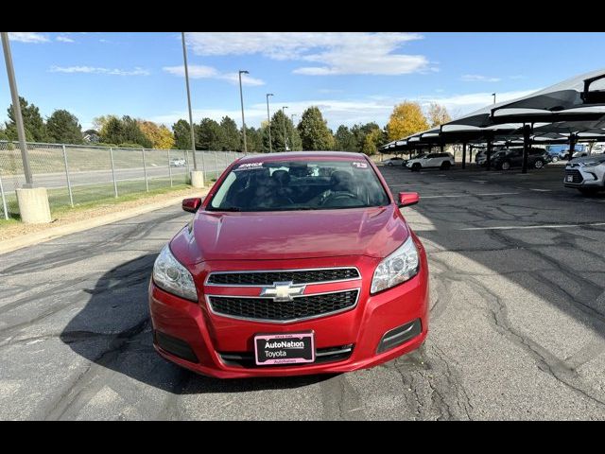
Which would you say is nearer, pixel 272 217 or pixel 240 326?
pixel 240 326

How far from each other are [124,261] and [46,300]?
1656 mm

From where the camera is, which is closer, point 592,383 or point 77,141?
point 592,383

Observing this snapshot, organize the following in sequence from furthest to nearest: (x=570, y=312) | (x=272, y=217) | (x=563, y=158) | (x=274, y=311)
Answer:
1. (x=563, y=158)
2. (x=570, y=312)
3. (x=272, y=217)
4. (x=274, y=311)

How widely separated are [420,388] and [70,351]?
2798 millimetres

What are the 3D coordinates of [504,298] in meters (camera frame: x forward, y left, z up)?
(4.19, -2.11, -0.75)

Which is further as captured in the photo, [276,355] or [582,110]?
[582,110]

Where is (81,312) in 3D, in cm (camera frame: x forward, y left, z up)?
(418, 231, -89)

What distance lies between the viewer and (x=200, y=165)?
33500 mm

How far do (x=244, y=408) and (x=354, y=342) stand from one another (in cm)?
81

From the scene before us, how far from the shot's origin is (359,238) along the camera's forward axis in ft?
8.66

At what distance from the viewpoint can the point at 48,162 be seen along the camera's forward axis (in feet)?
44.9

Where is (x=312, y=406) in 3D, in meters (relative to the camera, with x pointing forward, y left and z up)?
(2.47, -0.06, -1.11)

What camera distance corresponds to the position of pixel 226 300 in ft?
7.66

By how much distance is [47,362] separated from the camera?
3166mm

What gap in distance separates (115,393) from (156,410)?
40cm

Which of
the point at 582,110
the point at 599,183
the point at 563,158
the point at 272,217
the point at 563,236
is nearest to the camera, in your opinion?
the point at 272,217

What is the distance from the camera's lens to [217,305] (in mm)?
2348

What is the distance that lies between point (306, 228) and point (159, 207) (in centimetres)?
1234

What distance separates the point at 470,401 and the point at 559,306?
2.08 m

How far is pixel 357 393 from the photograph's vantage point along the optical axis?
2.60 meters

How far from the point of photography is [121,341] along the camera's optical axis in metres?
3.44

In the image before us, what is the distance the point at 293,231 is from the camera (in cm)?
277
